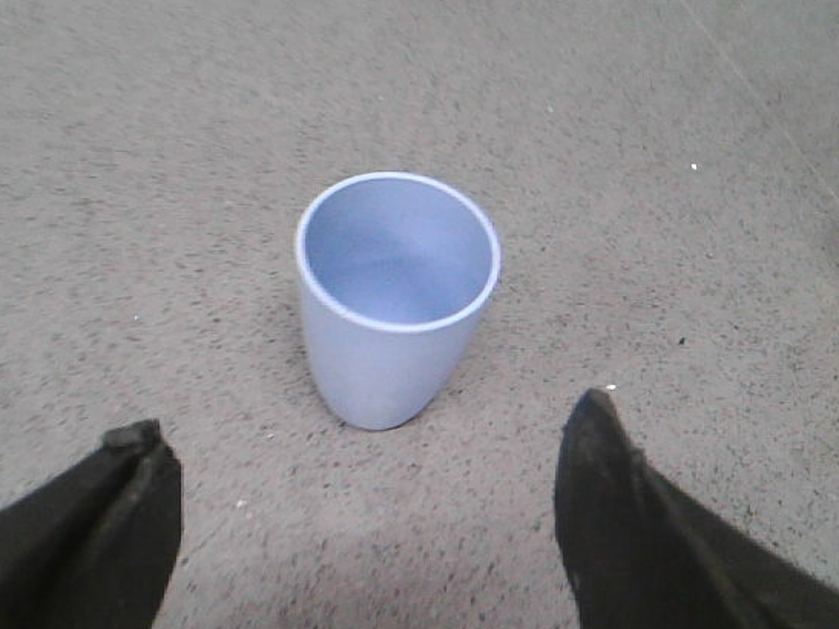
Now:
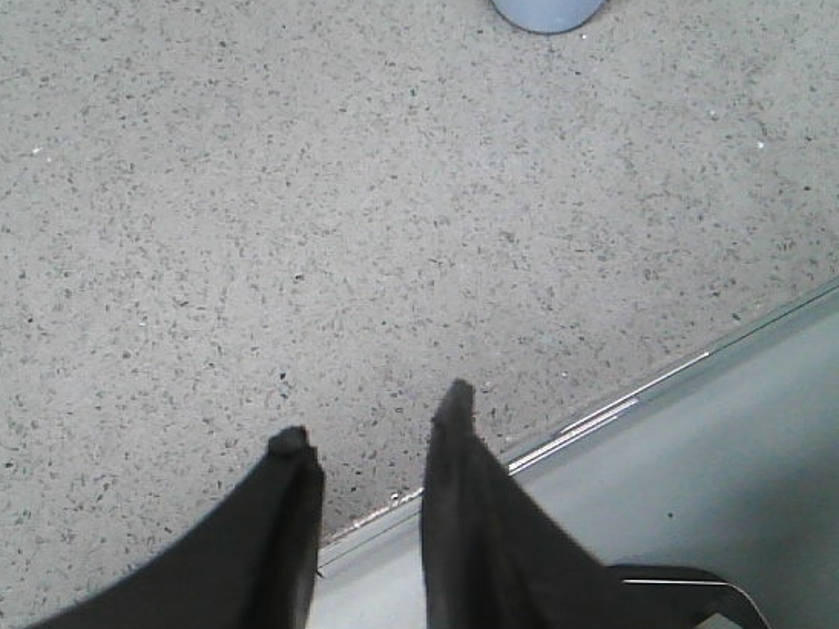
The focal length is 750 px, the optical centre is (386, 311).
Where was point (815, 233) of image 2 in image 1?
out of view
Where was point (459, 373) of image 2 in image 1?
out of view
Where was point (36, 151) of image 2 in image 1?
[240, 500]
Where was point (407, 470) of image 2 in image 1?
out of view
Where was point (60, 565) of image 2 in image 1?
out of view
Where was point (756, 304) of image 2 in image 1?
out of view
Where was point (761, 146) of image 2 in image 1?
out of view
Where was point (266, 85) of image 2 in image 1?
[466, 480]
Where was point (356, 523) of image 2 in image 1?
out of view
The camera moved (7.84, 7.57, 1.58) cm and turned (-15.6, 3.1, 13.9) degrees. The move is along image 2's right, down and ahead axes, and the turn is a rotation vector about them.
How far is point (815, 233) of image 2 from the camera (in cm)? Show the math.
Same point in image 1: out of view, so can't triangulate
Depth ≈ 32.2 cm
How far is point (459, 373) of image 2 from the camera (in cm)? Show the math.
Same point in image 1: out of view, so can't triangulate
Depth ≈ 29.5 cm
